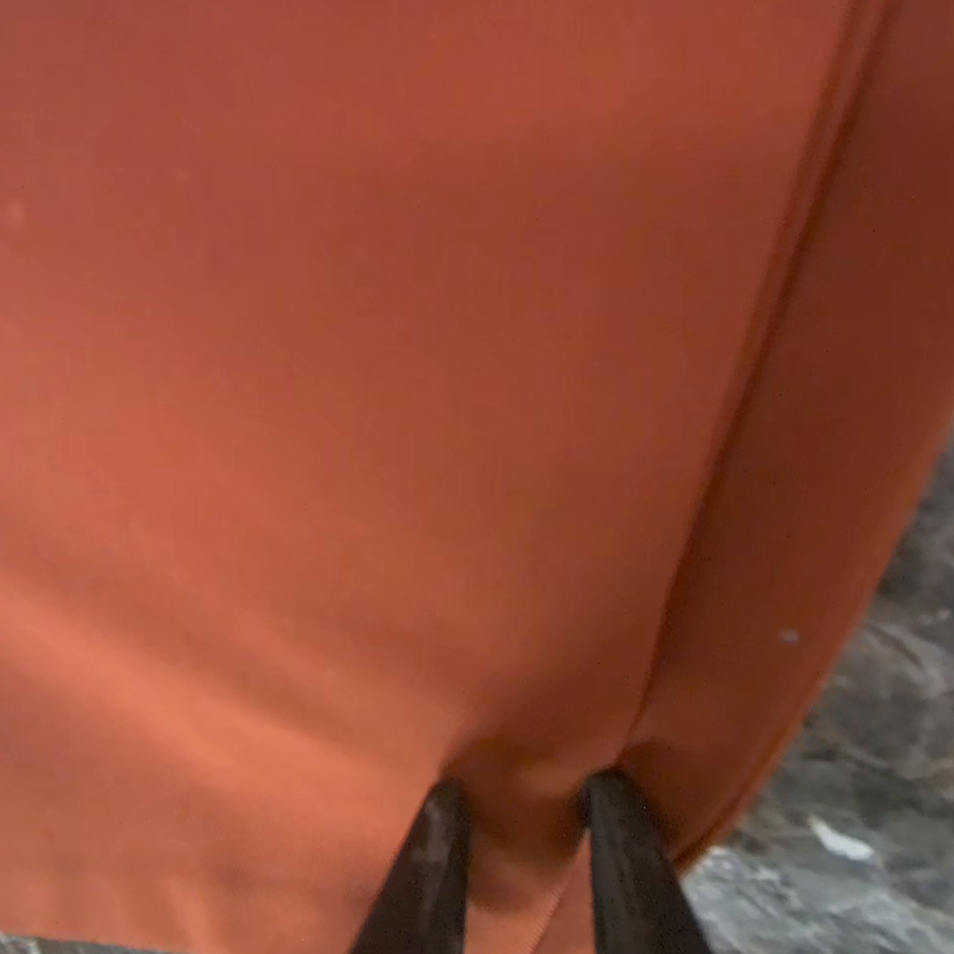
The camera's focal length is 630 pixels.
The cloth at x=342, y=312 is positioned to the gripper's left.
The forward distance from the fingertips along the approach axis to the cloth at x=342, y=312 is 0.9 cm.
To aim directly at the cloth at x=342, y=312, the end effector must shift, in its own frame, up.
